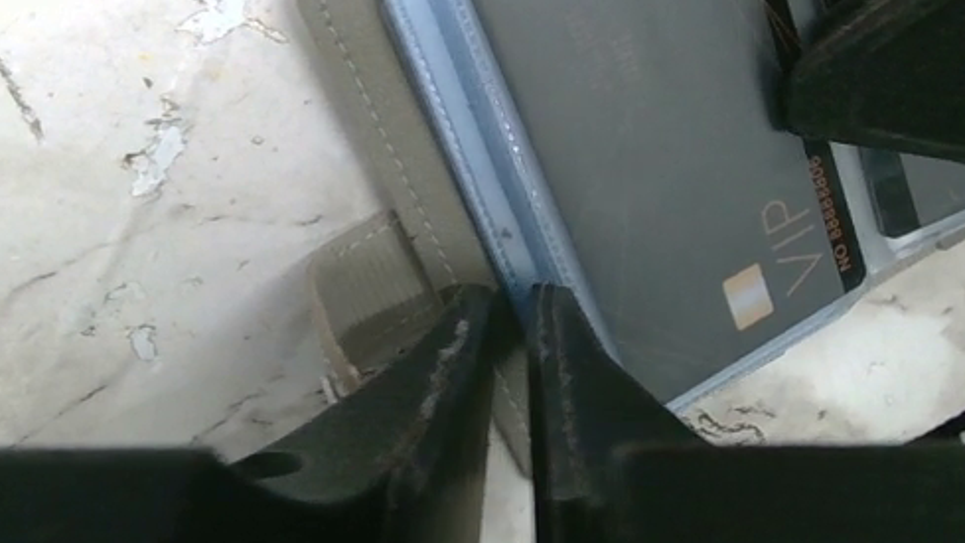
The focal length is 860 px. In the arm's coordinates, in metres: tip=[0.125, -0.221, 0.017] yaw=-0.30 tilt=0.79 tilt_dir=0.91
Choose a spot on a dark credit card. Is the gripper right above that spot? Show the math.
Dark credit card: at (640, 127)
Spot straight below the gripper: (515, 303)
Error right in the picture: about 0.021 m
Error up in the picture: about 0.031 m
Picture right, in the arm's axes = (cos(yaw), sin(yaw)) = (cos(-0.30), sin(-0.30)) = (0.955, -0.296)
Picture up, in the arm's axes = (-sin(yaw), cos(yaw)) = (0.296, 0.955)
Move = error right * picture right + error up * picture up = 0.021 * (0.955, -0.296) + 0.031 * (0.296, 0.955) = (0.029, 0.023) m
Target = tip + move = (0.125, -0.221) + (0.029, 0.023) = (0.154, -0.198) m
Length of the move = sqrt(0.029^2 + 0.023^2) = 0.037 m
Lined up (within 0.02 m)? 0.037 >= 0.02, so no
